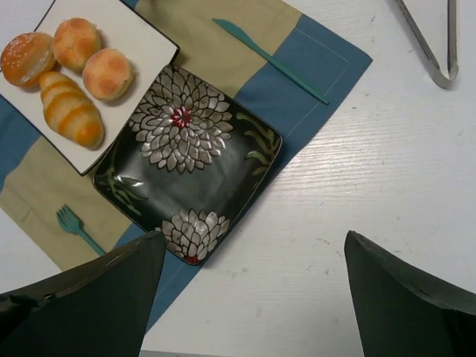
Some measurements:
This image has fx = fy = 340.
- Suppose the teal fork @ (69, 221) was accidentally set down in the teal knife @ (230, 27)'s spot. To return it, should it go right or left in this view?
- Left
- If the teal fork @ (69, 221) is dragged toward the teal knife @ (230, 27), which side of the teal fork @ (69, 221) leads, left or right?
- Right
